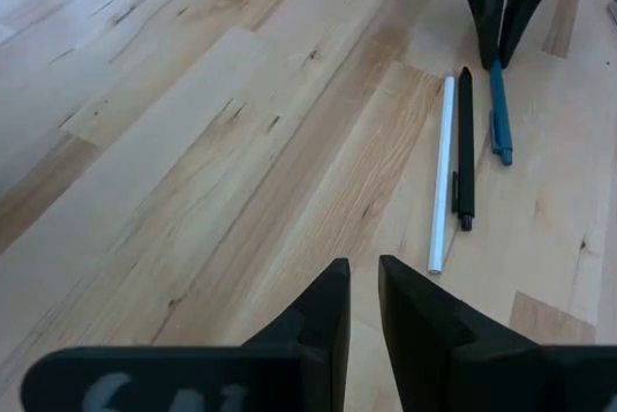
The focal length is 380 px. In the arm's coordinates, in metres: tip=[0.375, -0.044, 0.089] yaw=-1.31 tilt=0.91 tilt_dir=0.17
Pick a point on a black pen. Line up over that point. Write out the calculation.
Black pen: pixel (464, 177)
Spot straight below the gripper: (326, 343)
Gap right in the picture ≈ 0.088 m
Gap up in the picture ≈ 0.104 m
Picture right, in the arm's axes = (cos(yaw), sin(yaw)) = (cos(-1.31), sin(-1.31)) = (0.258, -0.966)
Picture up, in the arm's axes = (-sin(yaw), cos(yaw)) = (0.966, 0.258)
Move = gap right × picture right + gap up × picture up = 0.088 × (0.258, -0.966) + 0.104 × (0.966, 0.258) = (0.123, -0.058) m
Goal = tip + move = (0.375, -0.044) + (0.123, -0.058) = (0.498, -0.102) m
Distance to move = √(0.123² + (-0.058)²) = 0.136 m
Lined up to begin with (within 0.02 m)? 0.136 ≥ 0.02, so no
